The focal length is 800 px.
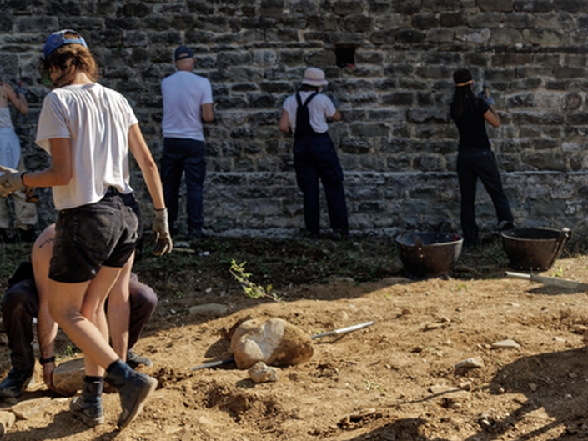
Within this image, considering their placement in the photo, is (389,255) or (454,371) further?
(389,255)

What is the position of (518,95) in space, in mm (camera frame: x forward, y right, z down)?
(8811, 2518, -1402)

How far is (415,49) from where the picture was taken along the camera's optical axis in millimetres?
8785

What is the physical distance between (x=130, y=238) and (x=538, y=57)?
6.24 m

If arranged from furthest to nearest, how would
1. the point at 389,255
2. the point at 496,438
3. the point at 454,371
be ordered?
the point at 389,255 → the point at 454,371 → the point at 496,438

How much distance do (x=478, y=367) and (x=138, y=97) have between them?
18.3 feet

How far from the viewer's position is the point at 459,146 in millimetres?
8579

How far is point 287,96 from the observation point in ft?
29.2

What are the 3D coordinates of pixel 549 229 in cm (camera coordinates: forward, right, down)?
(723, 236, 8)

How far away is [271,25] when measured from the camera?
8832 millimetres

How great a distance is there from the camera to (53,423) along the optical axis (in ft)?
13.5

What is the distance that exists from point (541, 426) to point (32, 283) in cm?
280

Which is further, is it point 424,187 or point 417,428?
point 424,187

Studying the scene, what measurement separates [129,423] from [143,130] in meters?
5.35

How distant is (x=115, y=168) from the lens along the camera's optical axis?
3.91 meters

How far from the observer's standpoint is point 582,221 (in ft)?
29.4

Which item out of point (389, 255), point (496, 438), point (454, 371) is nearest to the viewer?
point (496, 438)

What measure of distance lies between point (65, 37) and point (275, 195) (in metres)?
5.20

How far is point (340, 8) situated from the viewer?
8773 millimetres

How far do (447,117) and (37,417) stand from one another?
5962mm

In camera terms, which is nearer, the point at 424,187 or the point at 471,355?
the point at 471,355

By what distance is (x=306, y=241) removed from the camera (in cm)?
863

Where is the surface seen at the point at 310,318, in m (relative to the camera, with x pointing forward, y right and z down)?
(5.85, 0.13, 0.72)
